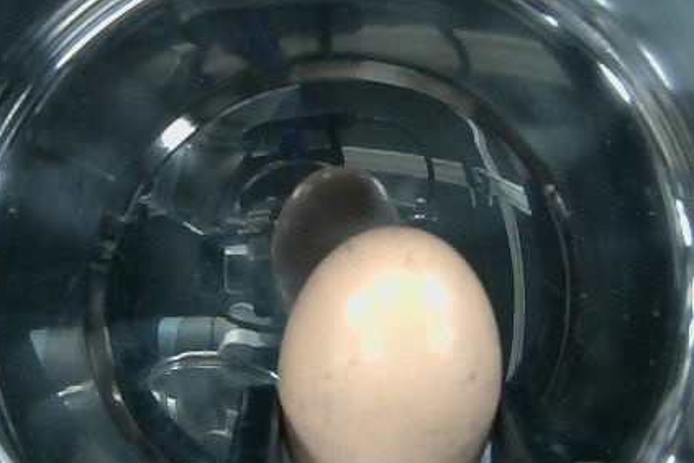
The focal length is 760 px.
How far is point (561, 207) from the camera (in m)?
0.211
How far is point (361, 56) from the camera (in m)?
0.206
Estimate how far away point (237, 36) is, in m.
0.197
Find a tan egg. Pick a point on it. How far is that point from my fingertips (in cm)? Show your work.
Where the fingertips would meet: pixel (384, 431), depth ≈ 16.0 cm
Tan egg: pixel (389, 365), depth ≈ 13.0 cm
Forward = object depth - fingertip depth = 13.0 - 16.0 = -3.0 cm
Right of the fingertips ≈ -0.1 cm
Down from the fingertips ≈ -2.2 cm
Total distance = √(forward² + right² + down²) = √((-3.0)² + (-0.1)² + (-2.2)²) = 3.7 cm
